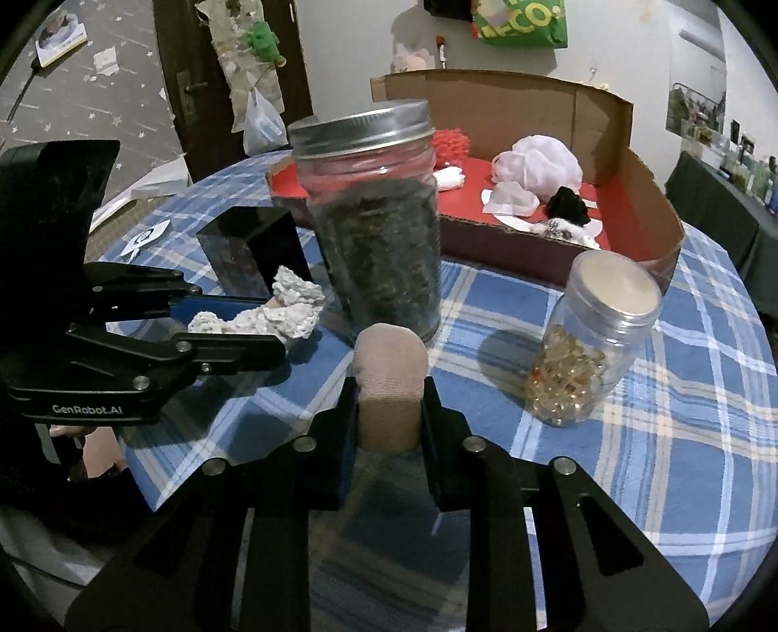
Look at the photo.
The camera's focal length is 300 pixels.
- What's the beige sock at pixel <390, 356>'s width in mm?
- 22 millimetres.
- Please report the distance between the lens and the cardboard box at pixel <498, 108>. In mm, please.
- 321 millimetres.
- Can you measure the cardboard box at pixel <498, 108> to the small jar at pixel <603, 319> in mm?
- 375 millimetres.
